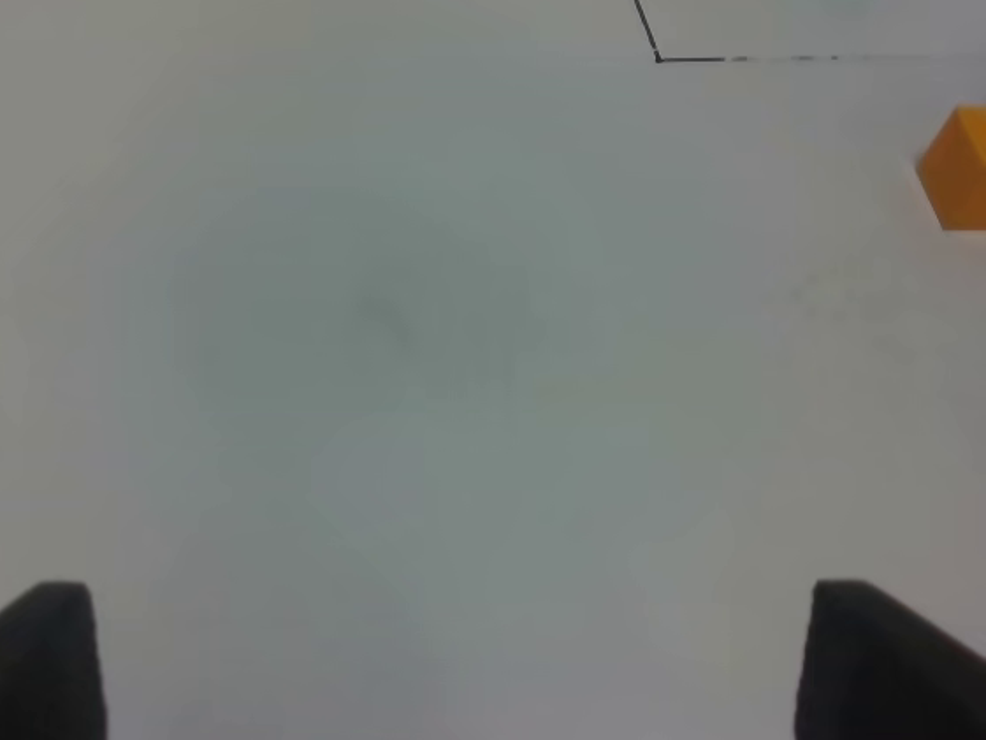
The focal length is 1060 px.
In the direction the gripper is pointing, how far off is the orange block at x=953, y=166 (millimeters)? Looks like 375 mm.
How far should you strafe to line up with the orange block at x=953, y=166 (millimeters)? Just about 232 mm right.
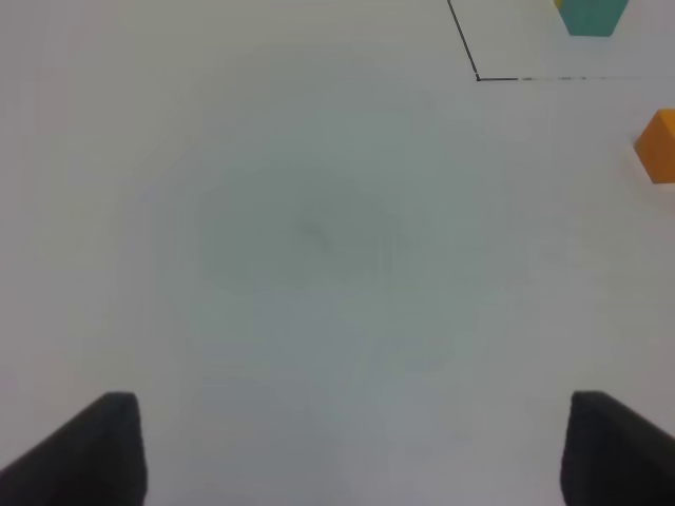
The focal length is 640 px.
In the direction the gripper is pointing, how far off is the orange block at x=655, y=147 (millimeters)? Looks like 373 mm.
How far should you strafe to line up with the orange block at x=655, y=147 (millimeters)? Just about 232 mm right.
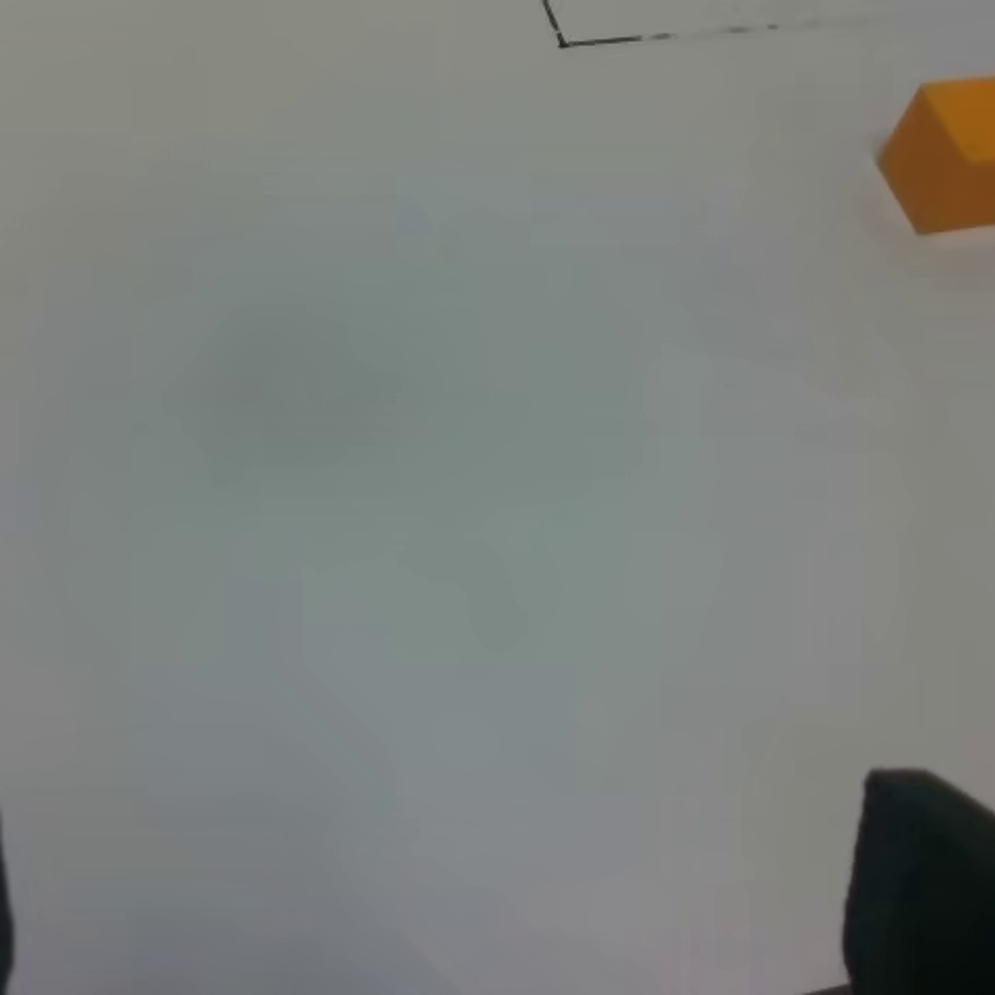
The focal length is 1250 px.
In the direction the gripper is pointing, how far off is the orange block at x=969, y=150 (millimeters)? Looks like 362 mm.
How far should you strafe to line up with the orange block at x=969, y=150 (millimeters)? Just about 199 mm right.
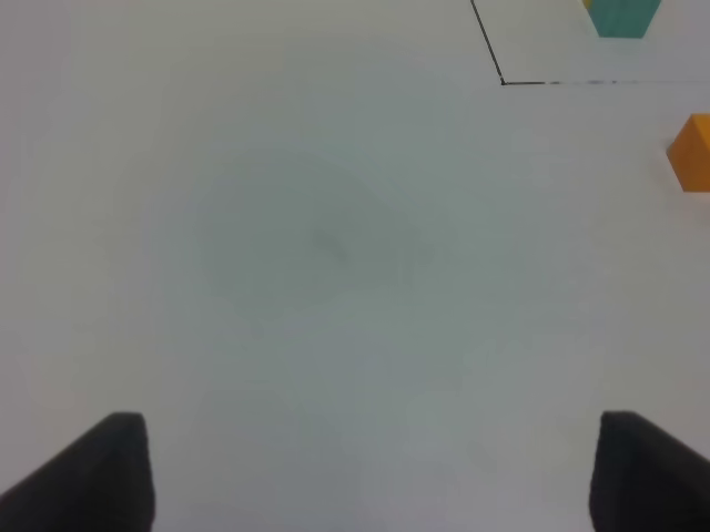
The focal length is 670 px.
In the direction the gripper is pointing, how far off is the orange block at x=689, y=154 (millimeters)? Looks like 374 mm.
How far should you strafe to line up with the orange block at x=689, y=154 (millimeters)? Just about 233 mm right.
